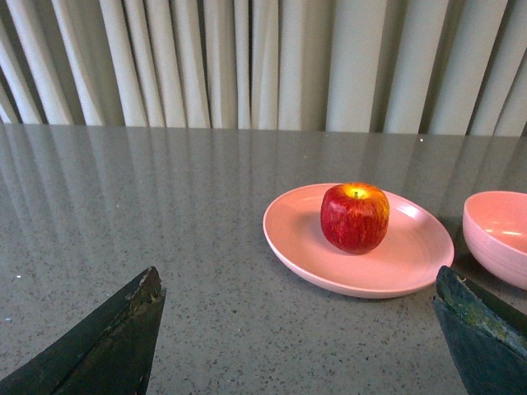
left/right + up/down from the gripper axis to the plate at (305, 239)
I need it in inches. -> Move the gripper 1.5in right and 5.9in down.
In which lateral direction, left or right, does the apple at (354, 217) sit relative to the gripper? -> Going by the photo, right.
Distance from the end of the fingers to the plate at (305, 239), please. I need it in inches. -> About 10.6in straight-line.
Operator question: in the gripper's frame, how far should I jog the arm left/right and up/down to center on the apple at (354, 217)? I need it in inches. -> Shift 3.0in right and 3.9in down.
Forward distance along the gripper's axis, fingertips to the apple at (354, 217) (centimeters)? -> Roughly 18.4cm ahead of the tips.
